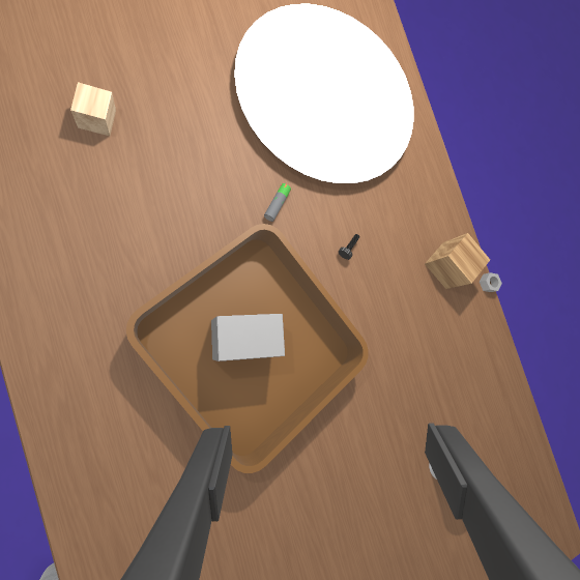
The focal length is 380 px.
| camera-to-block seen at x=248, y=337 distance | 0.39 meters. |
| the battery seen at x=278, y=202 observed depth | 0.47 meters. |
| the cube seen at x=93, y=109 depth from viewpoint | 0.40 meters. |
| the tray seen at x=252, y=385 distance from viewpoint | 0.44 meters. |
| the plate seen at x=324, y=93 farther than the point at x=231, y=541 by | 0.12 meters. |
